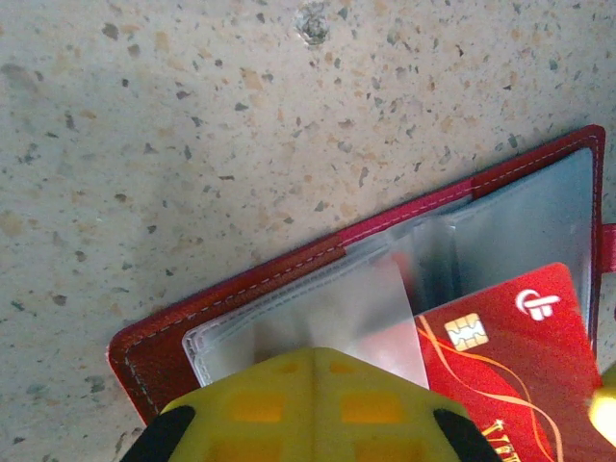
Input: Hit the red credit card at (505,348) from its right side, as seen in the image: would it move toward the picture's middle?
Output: Yes
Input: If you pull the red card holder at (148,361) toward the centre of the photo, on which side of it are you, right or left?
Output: Right
